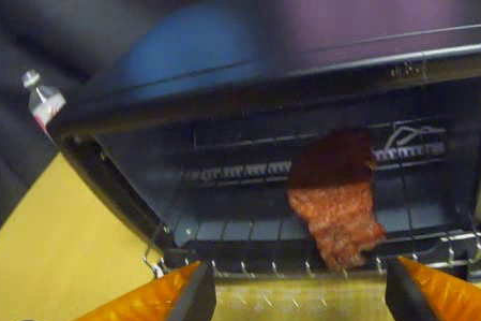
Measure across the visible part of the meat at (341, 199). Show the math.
True span: about 5.1 cm
Endpoints: (290, 207), (373, 195)
Span in pixels = sqrt((373 - 290)^2 + (207 - 195)^2) = 84 px
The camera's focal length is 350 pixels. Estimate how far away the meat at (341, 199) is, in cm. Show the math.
Depth = focal length * true span / span in pixels = 350 * 5.1 / 84 = 21.2 cm
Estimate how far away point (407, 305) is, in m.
0.106
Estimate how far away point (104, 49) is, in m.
0.639
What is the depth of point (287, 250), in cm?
23.7
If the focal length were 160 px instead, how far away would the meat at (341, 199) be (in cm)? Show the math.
Depth = focal length * true span / span in pixels = 160 * 5.1 / 84 = 9.7 cm
